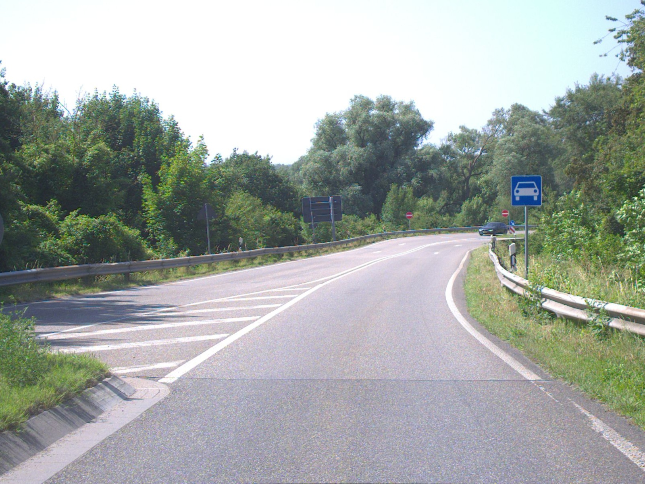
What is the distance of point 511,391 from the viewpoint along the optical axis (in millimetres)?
12768

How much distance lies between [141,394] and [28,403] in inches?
94.9

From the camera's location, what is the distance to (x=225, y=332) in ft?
64.2

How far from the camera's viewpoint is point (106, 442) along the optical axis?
9685 mm

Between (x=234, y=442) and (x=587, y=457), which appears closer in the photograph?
(x=587, y=457)

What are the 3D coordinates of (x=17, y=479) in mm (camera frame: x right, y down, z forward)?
(-1815, 1402, 8241)

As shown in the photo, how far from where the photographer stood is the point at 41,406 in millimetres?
9985

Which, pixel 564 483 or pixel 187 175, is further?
pixel 187 175

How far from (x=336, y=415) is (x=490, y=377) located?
10.7 feet

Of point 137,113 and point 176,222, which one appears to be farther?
point 137,113

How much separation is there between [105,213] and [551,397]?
5064cm

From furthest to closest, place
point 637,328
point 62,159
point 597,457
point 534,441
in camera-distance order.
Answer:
point 62,159
point 637,328
point 534,441
point 597,457

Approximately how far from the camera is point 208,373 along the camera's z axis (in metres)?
14.0

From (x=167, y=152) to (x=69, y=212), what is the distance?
59.0 feet

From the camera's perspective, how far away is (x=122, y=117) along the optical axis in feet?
242

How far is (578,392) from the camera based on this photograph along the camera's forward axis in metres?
12.8

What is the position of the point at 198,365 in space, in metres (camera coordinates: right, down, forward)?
(-1.33, 1.32, 14.90)

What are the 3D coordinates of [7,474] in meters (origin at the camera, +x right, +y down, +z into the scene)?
(-1.88, 1.38, 8.30)

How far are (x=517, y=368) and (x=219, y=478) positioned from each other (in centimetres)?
716

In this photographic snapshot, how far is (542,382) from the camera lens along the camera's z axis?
13.5 meters

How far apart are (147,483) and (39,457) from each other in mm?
1114

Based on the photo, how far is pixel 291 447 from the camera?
9463 mm

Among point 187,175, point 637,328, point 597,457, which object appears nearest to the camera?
point 597,457
